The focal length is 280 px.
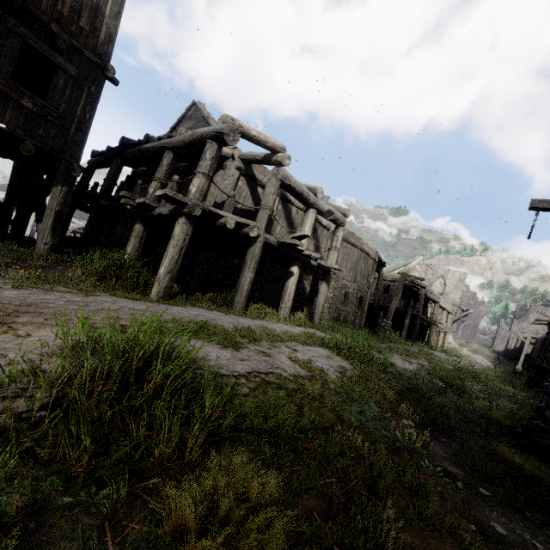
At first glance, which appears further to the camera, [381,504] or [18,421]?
[381,504]

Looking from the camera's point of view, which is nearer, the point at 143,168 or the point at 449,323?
the point at 143,168

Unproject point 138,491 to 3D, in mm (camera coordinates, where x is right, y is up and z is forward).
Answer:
(-831, -1319, 1678)

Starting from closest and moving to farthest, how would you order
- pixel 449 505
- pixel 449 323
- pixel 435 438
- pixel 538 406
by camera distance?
pixel 449 505, pixel 435 438, pixel 538 406, pixel 449 323

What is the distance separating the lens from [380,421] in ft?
13.1

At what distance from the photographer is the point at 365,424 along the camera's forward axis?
3666 millimetres

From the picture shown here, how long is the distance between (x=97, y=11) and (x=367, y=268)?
18283 millimetres

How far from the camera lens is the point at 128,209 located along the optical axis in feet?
29.5

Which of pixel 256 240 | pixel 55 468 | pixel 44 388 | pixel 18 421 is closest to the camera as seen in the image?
pixel 55 468

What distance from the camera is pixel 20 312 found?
131 inches

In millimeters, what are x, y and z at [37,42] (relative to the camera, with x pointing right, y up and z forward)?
(-5542, 5422, 6414)

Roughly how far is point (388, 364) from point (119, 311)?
5803 mm

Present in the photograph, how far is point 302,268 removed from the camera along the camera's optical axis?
14.2m

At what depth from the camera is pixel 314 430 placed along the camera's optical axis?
317cm

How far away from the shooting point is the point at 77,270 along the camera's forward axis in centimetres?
676

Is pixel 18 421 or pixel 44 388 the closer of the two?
pixel 18 421

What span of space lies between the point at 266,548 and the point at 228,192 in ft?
32.0

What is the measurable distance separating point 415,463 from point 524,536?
0.95m

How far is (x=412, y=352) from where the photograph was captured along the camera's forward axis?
13016mm

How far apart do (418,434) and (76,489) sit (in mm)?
4164

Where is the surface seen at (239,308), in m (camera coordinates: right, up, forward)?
(-1.06, -0.99, 8.20)

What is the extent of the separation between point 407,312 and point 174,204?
21116mm

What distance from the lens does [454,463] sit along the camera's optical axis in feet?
11.4
